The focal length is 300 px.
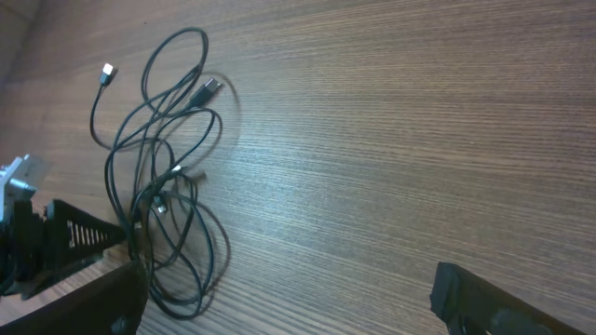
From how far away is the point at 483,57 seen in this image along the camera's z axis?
22.8cm

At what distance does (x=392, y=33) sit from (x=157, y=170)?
29.7cm

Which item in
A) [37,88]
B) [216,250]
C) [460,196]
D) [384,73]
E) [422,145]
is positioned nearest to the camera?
[460,196]

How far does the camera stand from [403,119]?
0.243 meters

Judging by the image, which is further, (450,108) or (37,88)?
(37,88)

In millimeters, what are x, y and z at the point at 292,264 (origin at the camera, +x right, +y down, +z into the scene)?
(-2, 82, 253)

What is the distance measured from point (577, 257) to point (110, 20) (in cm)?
68.1

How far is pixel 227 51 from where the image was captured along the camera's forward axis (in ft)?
1.193

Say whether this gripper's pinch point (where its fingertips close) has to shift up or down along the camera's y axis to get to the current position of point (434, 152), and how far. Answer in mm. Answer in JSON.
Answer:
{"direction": "up", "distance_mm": 46}

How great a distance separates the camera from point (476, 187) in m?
0.207

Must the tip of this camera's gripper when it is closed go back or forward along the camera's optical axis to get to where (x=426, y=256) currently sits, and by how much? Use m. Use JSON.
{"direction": "forward", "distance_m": 0.115}

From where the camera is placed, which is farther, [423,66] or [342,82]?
[342,82]

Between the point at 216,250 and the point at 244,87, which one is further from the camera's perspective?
the point at 244,87

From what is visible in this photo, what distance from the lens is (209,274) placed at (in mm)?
289

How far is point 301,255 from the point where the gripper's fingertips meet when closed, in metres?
0.162

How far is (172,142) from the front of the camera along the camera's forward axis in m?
0.365

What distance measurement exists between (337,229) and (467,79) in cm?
15.3

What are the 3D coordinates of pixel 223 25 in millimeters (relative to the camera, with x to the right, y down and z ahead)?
(-91, -179, 380)

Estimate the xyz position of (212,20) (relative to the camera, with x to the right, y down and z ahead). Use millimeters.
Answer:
(-107, -191, 393)

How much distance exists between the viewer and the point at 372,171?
0.797ft

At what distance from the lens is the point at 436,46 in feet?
0.809

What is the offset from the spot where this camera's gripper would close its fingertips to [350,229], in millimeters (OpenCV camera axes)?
(44, 15, 144)

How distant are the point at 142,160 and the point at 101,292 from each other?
1.132 feet

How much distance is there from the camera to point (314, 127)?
0.279 meters

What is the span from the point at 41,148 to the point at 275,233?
50.2cm

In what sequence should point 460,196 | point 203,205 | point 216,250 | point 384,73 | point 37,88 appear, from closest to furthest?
point 460,196 → point 384,73 → point 216,250 → point 203,205 → point 37,88

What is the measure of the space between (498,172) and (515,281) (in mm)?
70
